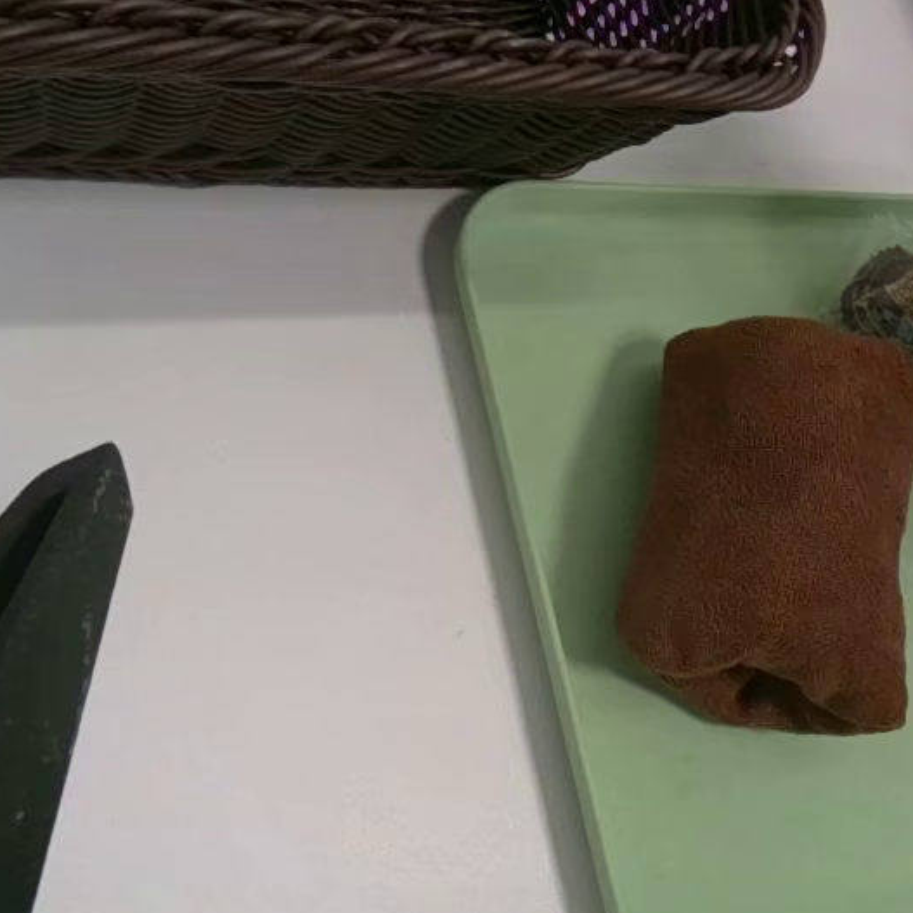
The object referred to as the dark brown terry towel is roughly 123 millimeters long.
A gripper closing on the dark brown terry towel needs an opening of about 75 millimeters.
